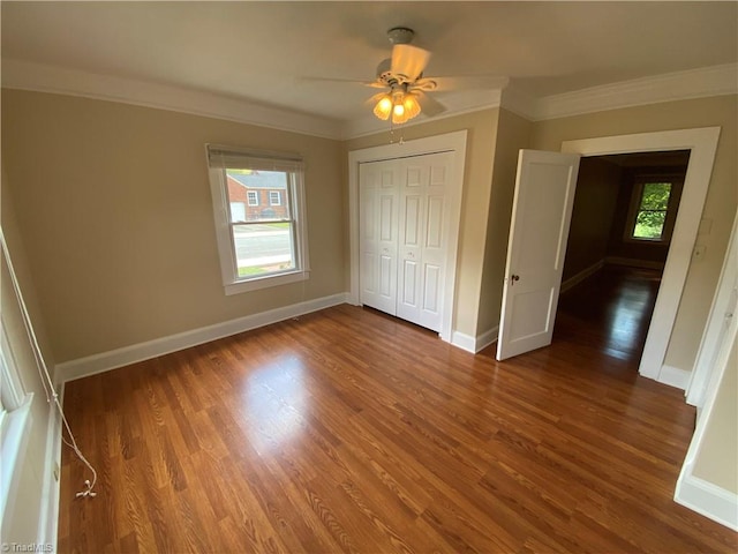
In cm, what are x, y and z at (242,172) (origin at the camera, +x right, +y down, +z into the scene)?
(-132, -109, 316)

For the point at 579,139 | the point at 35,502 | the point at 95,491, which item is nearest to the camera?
the point at 35,502

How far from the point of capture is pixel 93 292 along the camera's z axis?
2.53 meters

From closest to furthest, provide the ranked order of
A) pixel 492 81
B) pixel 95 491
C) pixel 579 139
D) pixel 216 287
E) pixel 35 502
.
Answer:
1. pixel 35 502
2. pixel 95 491
3. pixel 492 81
4. pixel 579 139
5. pixel 216 287

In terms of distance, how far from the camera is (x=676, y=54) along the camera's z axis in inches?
73.6

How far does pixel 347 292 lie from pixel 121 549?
3344 millimetres

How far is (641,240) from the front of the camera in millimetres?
6809

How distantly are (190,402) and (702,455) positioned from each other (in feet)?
10.1

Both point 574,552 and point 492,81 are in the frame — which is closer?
point 574,552

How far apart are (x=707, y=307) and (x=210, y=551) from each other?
3529mm

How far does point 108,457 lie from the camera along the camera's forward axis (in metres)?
1.79

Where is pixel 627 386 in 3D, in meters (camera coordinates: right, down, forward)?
(2.13, 0.90, 2.50)

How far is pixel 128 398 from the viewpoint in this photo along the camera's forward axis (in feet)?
7.59

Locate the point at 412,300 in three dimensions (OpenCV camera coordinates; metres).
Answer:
(0.52, 0.28, 3.65)

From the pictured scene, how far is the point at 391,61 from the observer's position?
153cm

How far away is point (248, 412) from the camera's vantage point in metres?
2.19

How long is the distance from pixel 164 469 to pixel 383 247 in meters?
2.89

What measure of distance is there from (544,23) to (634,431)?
253 cm

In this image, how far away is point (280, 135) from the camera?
3338mm

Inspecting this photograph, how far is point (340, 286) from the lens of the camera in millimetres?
4371

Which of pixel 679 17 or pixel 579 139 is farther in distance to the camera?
pixel 579 139

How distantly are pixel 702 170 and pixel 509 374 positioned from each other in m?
2.05

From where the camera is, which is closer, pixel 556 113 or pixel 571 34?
pixel 571 34
